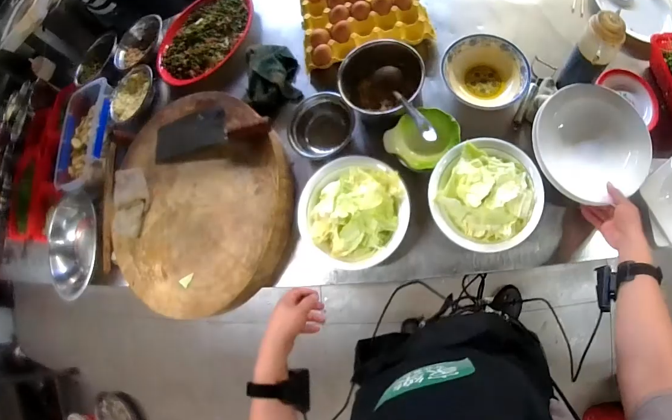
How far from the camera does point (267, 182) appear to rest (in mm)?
684

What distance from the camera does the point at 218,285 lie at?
2.255ft

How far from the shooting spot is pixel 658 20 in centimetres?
59.7

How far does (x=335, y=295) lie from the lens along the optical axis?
1.551m

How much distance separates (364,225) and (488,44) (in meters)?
0.453

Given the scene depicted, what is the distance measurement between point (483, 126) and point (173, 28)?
951 mm

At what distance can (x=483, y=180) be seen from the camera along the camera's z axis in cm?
57.5

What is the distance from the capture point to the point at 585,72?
540 mm

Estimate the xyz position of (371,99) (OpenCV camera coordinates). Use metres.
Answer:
(0.062, -0.208, 0.680)

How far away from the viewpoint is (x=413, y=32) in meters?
0.723

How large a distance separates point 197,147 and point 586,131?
2.557 ft

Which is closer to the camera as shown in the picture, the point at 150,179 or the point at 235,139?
the point at 235,139

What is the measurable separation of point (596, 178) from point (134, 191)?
3.096ft

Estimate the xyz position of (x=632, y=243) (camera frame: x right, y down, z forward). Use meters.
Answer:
(0.446, 0.051, 0.431)

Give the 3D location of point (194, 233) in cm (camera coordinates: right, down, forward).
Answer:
(-29.1, 4.6, 71.6)

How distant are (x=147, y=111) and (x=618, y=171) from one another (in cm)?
116.0

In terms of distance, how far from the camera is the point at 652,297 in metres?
0.348

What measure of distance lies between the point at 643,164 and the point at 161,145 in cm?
101.3

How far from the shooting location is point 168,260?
2.383 feet
